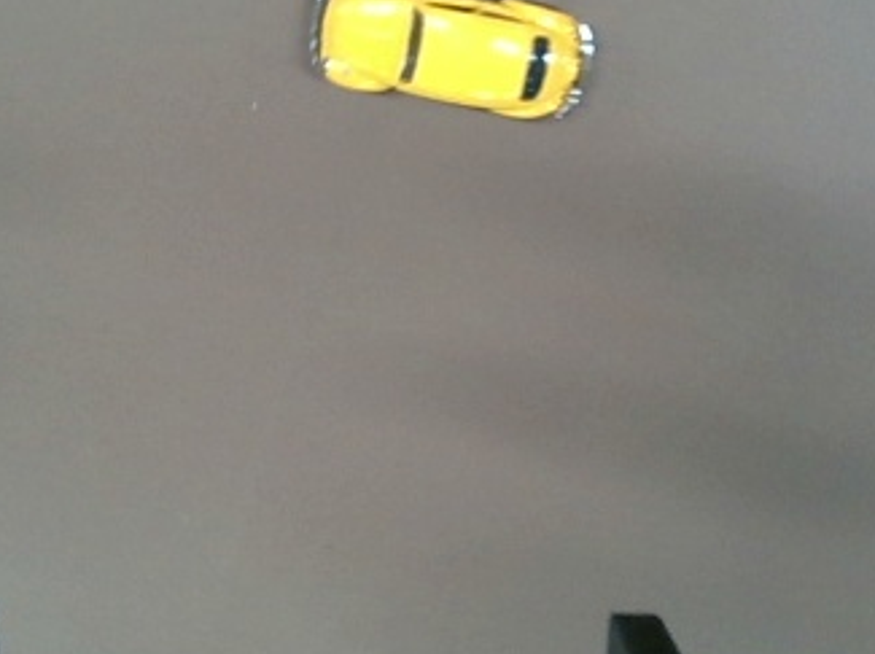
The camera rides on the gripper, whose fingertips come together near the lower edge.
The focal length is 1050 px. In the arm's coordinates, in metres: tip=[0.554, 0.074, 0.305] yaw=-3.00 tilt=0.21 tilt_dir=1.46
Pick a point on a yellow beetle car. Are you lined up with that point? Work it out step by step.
Yellow beetle car: pixel (510, 57)
Going straight down, the gripper lands at: (385, 170)
Error right in the picture ~ 0.050 m
Error up in the picture ~ 0.052 m
Picture right, in the arm's axes = (cos(yaw), sin(yaw)) = (cos(-3.00), sin(-3.00)) = (-0.990, -0.141)
Picture up, in the arm's axes = (-sin(yaw), cos(yaw)) = (0.141, -0.990)
Move = error right * picture right + error up * picture up = 0.050 * (-0.990, -0.141) + 0.052 * (0.141, -0.990) = (-0.042, -0.059) m
Target = tip + move = (0.554, 0.074) + (-0.042, -0.059) = (0.512, 0.015) m
Distance to move = sqrt((-0.042)**2 + (-0.059)**2) = 0.072 m
Lined up (within 0.02 m)? 0.072 >= 0.02, so no
